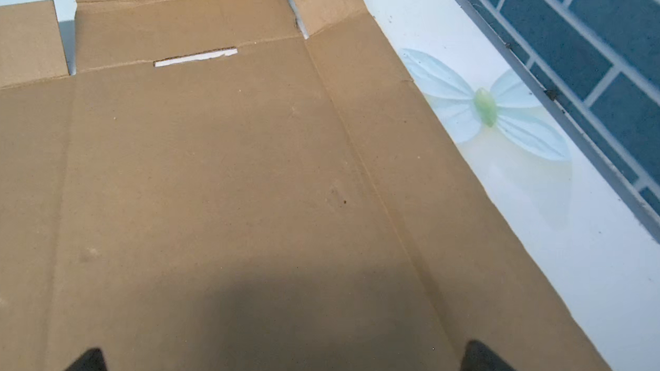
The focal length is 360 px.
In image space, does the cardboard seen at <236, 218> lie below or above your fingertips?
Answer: above
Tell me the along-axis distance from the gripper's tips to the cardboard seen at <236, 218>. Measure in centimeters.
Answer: 8.4
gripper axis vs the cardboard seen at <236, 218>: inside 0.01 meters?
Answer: no
